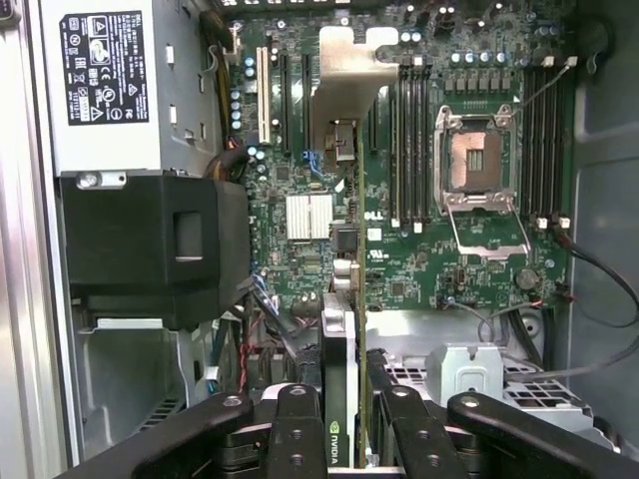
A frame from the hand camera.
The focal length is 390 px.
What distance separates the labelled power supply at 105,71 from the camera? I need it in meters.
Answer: The camera is 0.232 meters from the labelled power supply at 105,71.
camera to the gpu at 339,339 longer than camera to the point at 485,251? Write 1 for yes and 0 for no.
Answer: 0
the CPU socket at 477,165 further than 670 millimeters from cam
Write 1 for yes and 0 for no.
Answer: 0
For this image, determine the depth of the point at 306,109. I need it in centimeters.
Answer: I'd estimate 37.0 centimeters.
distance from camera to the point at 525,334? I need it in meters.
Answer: Close to 0.394 meters.
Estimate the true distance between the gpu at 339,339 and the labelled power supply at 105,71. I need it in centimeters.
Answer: My estimate is 21.6 centimeters.
